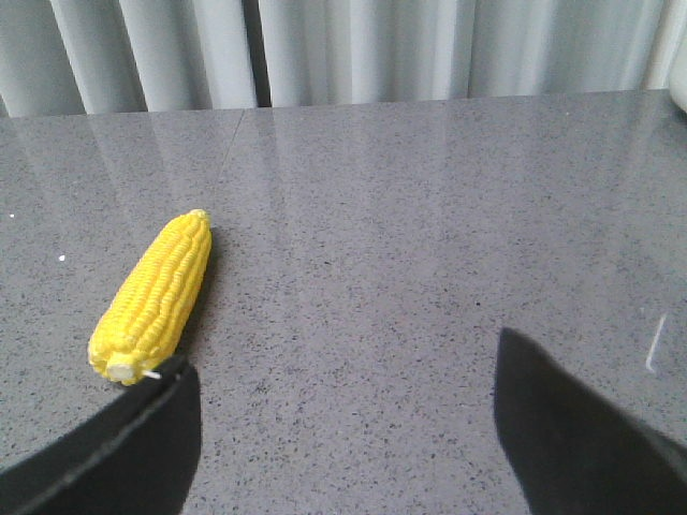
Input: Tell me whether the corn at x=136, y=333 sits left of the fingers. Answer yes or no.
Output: Yes.
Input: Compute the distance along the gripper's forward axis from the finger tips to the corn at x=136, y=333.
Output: 18.0cm.
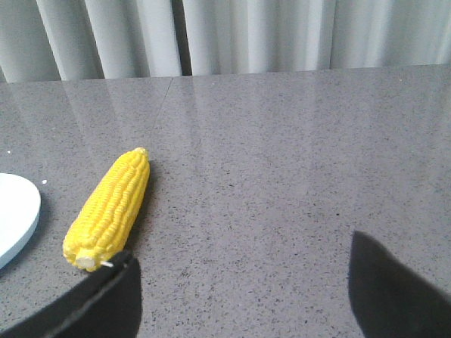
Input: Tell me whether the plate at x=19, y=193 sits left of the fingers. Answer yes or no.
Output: Yes.
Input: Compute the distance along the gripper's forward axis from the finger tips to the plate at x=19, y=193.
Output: 28.5cm.
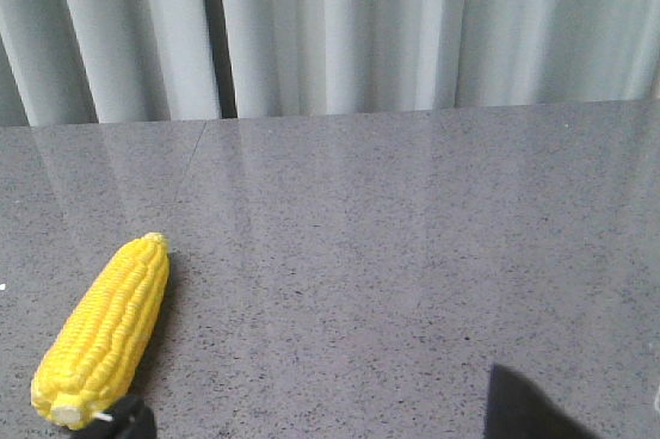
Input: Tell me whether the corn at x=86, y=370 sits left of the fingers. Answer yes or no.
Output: Yes.
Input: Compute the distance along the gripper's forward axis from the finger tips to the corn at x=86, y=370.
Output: 17.9cm.
